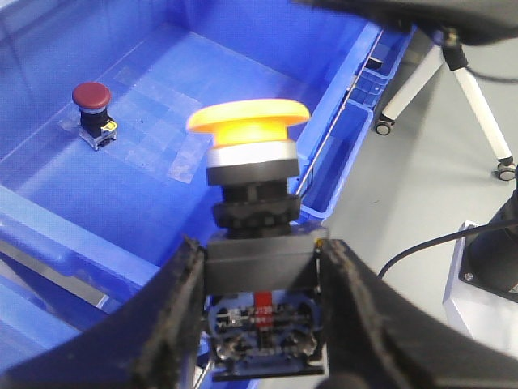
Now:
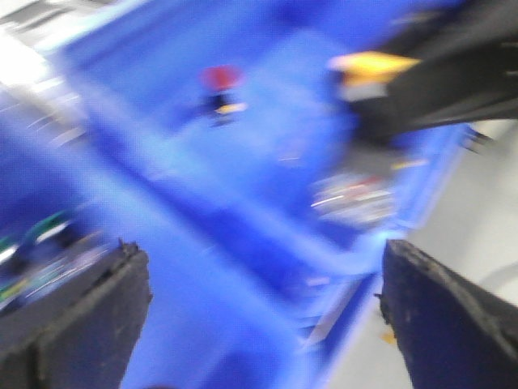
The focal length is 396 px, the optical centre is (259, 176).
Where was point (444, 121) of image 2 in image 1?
moved
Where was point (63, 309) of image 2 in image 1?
on the gripper
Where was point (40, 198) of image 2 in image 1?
out of view
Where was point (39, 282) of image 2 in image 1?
out of view
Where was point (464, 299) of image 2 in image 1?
on the gripper
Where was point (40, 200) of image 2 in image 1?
out of view
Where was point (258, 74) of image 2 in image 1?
[142, 85]
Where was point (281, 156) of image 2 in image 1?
[171, 172]
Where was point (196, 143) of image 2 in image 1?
[73, 170]
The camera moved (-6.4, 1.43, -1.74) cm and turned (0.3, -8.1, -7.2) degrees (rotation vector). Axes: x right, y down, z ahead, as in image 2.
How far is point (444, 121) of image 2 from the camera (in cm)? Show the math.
Same point in image 1: it moved, so can't triangulate
Depth by eye ≈ 16.1 cm
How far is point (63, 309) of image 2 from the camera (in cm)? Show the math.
Same point in image 1: it moves with the camera, so can't triangulate
Depth by eye ≈ 7.2 cm
